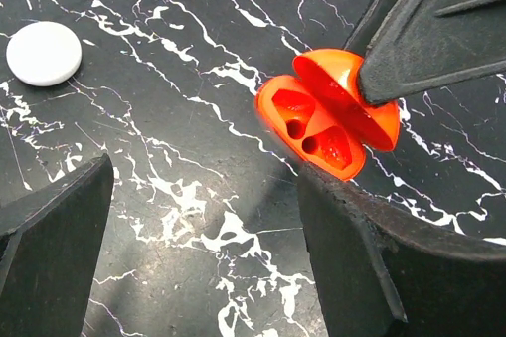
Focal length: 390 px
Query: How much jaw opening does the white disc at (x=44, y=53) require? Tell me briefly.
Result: About 5.0 centimetres, judging by the image.
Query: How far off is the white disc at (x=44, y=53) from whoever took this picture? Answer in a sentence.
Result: The camera is 26.9 centimetres from the white disc at (x=44, y=53).
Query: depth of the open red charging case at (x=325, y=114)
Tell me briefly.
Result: 14.7 centimetres.
